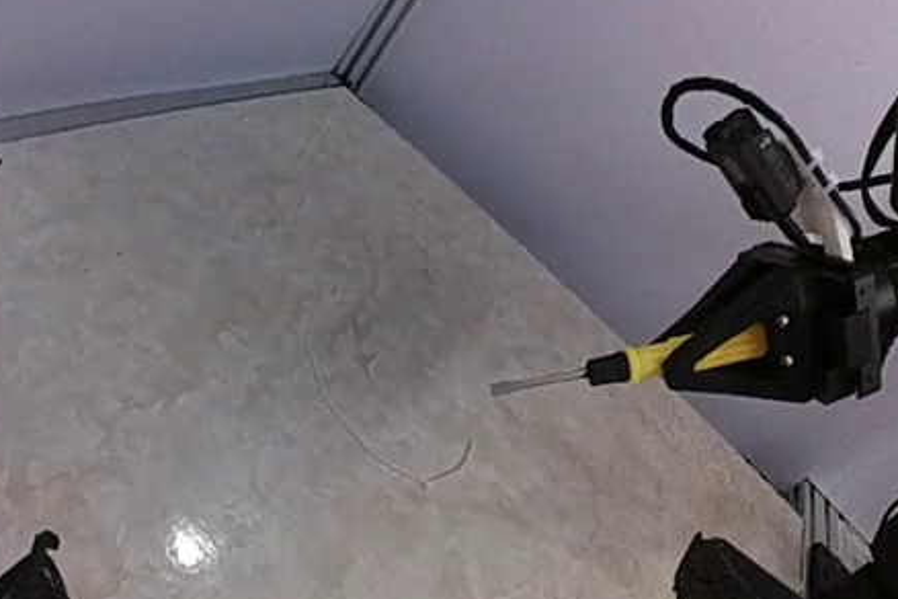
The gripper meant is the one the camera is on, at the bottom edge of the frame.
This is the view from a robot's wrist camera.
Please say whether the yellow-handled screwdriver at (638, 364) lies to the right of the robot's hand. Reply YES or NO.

YES

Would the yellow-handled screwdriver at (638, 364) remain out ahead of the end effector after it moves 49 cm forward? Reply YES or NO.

NO

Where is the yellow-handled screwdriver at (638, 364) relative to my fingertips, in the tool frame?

12.8 cm right; 10.7 cm down; 19.9 cm forward

